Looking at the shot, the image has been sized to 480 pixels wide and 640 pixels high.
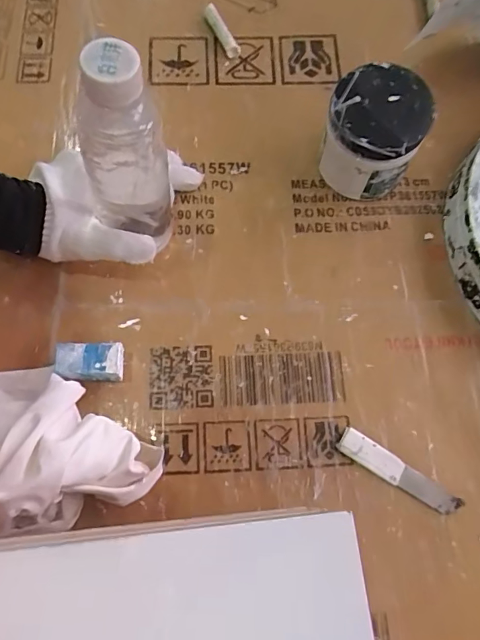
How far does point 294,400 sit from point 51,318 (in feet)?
0.692

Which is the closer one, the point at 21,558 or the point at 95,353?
the point at 21,558

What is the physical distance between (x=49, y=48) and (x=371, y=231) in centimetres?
36.3

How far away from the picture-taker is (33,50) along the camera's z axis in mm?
470

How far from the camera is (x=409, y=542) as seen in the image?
0.349 m

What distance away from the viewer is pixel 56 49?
1.543ft

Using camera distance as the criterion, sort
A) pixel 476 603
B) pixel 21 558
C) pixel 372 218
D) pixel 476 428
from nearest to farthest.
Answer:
pixel 21 558 → pixel 476 603 → pixel 476 428 → pixel 372 218

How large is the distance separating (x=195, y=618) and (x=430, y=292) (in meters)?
0.320

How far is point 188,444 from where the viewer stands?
36.4 centimetres

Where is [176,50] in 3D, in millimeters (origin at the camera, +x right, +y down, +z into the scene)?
(-64, -273, 480)

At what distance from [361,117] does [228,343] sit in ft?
0.687

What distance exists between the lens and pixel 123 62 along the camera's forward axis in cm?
24.2

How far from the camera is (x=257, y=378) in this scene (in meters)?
0.383

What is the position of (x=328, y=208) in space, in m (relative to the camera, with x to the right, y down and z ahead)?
(0.080, -0.102, 0.432)

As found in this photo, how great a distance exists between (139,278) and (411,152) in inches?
9.67

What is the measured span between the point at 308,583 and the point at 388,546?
170 mm

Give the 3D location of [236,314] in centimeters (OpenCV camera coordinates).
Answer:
(-0.3, -0.4, 39.8)

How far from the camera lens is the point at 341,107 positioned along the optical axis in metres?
0.376

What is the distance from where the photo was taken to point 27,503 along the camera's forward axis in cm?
27.5

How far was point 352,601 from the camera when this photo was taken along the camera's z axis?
0.201 m

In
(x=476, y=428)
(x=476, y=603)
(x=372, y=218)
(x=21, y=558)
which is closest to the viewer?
(x=21, y=558)

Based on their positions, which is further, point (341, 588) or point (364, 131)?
point (364, 131)

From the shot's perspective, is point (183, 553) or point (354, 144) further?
point (354, 144)
